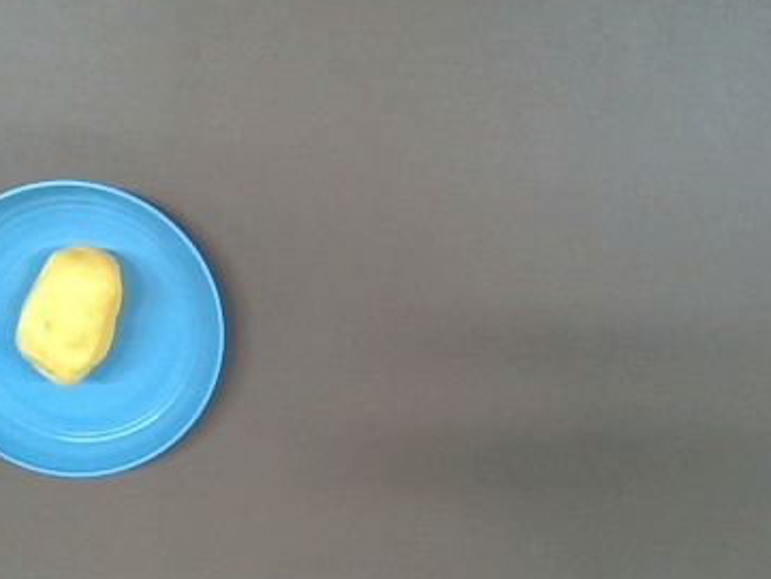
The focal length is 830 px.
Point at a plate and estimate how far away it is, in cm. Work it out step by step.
Location: (105, 424)
Edges: (71, 182), (71, 475)
Span in pixels = 475 - 182 = 293 px
Physical span ≈ 19.6 cm
Distance = focal length × physical span / span in pixels = 830 × 19.6 / 293 = 55.5 cm
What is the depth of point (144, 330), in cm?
55.3
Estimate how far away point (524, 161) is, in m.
0.54
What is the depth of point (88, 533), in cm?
58.7
